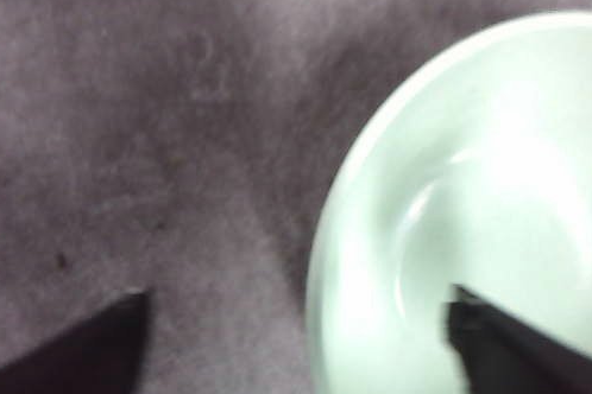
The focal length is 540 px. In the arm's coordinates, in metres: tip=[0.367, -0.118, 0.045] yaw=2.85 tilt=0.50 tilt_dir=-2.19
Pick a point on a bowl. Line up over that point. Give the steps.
Bowl: at (528, 183)
Spot straight below the gripper: (299, 304)
Offset right in the picture: about 0.081 m
Offset up in the picture: about 0.035 m
Picture right, in the arm's axes = (cos(yaw), sin(yaw)) = (cos(2.85), sin(2.85)) = (-0.958, 0.287)
Picture up, in the arm's axes = (-sin(yaw), cos(yaw)) = (-0.287, -0.958)
Move = offset right * picture right + offset up * picture up = 0.081 * (-0.958, 0.287) + 0.035 * (-0.287, -0.958) = (-0.088, -0.010) m
Target = tip + move = (0.367, -0.118) + (-0.088, -0.010) = (0.279, -0.128) m
Distance to move = sqrt((-0.088)^2 + (-0.010)^2) = 0.089 m
Lined up before moving (within 0.02 m)? 0.089 >= 0.02, so no
